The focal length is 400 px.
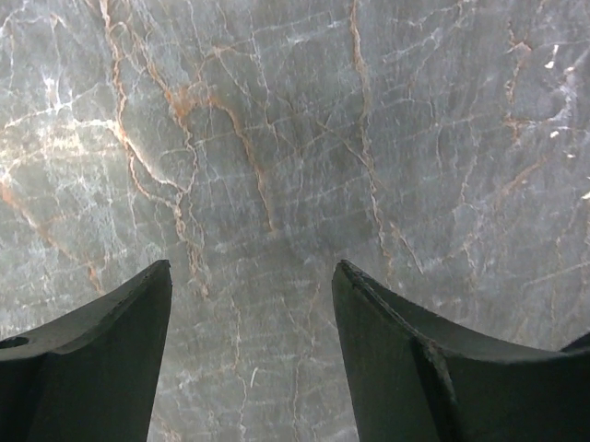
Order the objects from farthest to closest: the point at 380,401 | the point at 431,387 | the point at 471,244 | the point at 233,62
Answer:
the point at 471,244 → the point at 233,62 → the point at 380,401 → the point at 431,387

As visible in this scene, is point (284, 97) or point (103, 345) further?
point (284, 97)

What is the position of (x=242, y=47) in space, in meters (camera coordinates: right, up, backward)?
(-0.020, 0.065, -0.147)

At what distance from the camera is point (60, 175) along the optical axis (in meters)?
0.15

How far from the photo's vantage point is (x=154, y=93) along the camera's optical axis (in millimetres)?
147

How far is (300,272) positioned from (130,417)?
110mm

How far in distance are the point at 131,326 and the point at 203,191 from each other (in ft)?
0.27

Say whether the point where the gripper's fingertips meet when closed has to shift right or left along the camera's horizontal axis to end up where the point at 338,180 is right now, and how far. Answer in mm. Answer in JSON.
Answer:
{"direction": "right", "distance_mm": 35}

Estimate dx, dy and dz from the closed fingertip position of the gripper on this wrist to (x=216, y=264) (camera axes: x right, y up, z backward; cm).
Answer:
(-2.1, -0.3, -3.5)

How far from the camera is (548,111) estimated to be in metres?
0.18

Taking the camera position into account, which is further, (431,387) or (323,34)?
(323,34)

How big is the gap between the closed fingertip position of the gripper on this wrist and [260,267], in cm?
4.0

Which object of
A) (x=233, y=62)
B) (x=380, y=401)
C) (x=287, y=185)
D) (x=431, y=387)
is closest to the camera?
(x=431, y=387)

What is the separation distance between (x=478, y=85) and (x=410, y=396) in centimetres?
14.1

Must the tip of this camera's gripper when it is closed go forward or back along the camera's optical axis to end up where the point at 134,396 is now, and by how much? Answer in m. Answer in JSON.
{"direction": "back", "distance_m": 0.050}

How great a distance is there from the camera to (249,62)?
0.492 ft

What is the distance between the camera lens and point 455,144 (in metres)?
0.18

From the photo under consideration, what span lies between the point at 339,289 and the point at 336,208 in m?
0.05

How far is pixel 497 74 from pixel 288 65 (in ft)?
0.29

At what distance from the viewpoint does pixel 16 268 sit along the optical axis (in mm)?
164

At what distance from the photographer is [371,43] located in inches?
6.15

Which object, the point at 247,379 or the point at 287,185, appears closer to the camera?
the point at 287,185

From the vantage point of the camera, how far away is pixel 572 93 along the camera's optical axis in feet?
0.60

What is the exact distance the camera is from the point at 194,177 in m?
0.16

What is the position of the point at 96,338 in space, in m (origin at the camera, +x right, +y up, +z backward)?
(-0.039, -0.023, -0.075)

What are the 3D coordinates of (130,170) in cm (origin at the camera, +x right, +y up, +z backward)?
(-6.7, 2.1, -15.7)

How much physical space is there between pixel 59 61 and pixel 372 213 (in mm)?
142
